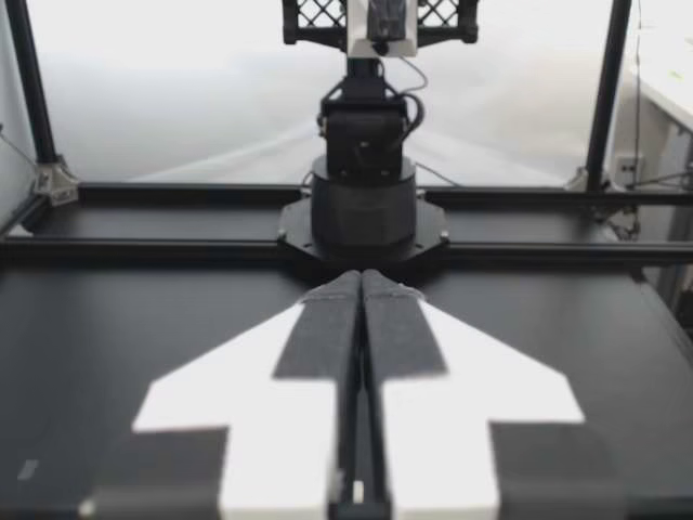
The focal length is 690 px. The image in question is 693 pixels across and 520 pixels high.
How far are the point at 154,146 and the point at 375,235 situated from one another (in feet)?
1.416

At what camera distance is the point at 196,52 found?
36.55 inches

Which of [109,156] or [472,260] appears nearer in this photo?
[472,260]

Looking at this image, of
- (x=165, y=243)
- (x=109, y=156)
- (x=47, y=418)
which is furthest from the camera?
(x=109, y=156)

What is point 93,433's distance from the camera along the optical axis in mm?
541

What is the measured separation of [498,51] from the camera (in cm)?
93.2

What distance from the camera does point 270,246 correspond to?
0.780m

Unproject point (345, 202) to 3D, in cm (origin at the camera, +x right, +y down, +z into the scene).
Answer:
(-2.3, -5.6, 70.8)

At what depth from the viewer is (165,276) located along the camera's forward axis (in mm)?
759

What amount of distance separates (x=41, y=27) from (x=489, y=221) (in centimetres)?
64.7

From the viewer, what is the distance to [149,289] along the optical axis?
734 mm

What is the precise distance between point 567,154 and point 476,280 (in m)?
0.340

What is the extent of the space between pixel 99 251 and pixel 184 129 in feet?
0.858

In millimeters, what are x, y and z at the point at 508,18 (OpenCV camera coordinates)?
(186, -314, 913)

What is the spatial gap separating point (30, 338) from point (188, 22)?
0.472 metres

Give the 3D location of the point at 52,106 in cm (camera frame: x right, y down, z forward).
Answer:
(-44.3, -21.0, 96.9)

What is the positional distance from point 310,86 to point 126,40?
25.2 centimetres

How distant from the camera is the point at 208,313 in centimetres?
69.6

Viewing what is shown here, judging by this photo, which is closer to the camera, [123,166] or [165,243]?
[165,243]

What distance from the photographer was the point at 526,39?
923 mm

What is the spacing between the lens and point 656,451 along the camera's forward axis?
1.732ft

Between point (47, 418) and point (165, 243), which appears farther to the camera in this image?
point (165, 243)

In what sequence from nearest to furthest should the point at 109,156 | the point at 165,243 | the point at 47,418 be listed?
the point at 47,418
the point at 165,243
the point at 109,156
